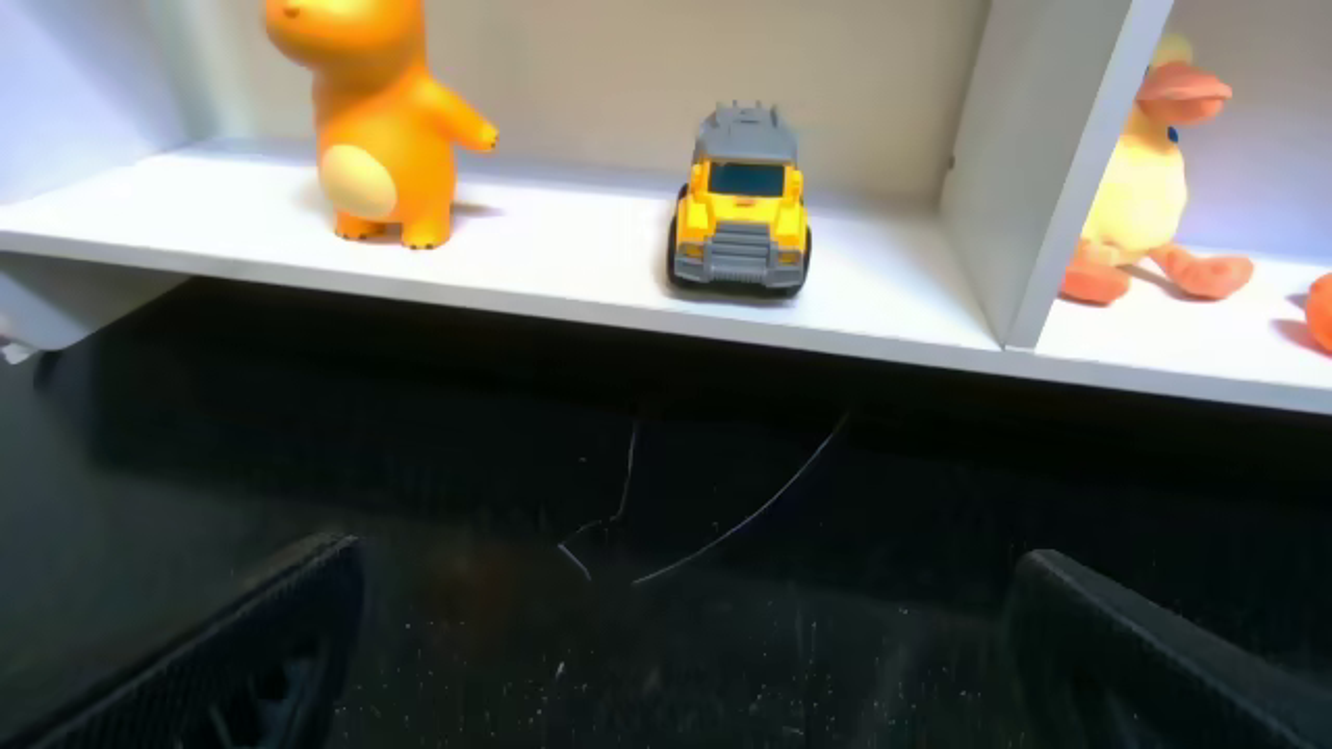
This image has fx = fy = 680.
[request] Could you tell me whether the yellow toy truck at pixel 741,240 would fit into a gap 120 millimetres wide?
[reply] Yes
